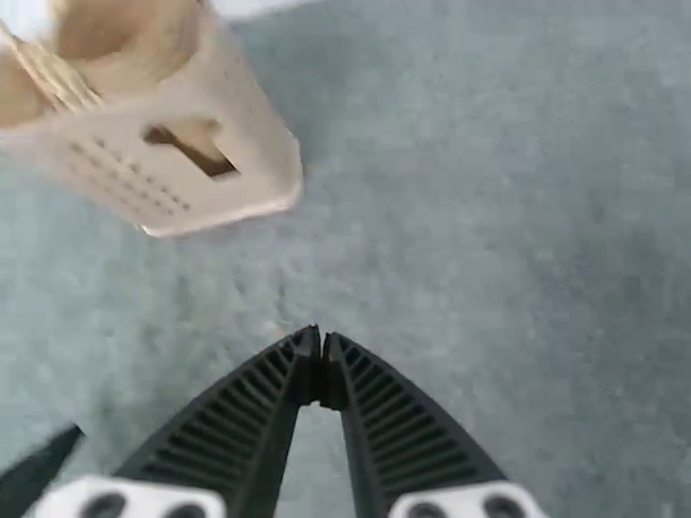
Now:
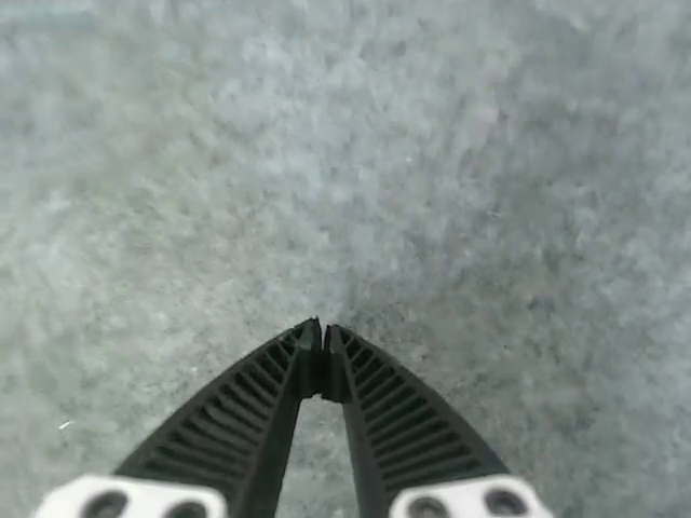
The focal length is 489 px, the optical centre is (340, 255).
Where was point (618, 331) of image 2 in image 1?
[621, 402]
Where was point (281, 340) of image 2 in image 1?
on the gripper
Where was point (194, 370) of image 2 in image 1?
hidden
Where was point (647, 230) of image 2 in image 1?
[630, 350]
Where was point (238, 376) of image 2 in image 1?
on the gripper
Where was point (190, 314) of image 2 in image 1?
hidden
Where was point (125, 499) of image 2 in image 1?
on the gripper
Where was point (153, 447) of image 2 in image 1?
on the gripper
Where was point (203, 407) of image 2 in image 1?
on the gripper
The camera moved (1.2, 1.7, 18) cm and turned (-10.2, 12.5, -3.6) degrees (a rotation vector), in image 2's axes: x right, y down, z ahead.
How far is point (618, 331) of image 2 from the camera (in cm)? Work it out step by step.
Match in image 1: (621, 402)
Lens distortion: small
Without the rotation = (621, 402) rotated by (10.2, -12.5, 3.6) degrees = (480, 314)
Parallax in x = 480 - 618 = -138 px
Pixels from centre = 480 - 340 = 140 px
Depth = (focal length * move right - pixels from centre * move ahead) / parallax = (489 * 1.2 - 140 * 18) / (-138) = (586.8 - 2520) / (-138) = -1933.2 / (-138) = 14.0 cm
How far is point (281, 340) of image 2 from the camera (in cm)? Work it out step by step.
Match in image 1: it moves with the camera, so can't triangulate
Estimated depth: about 11.9 cm
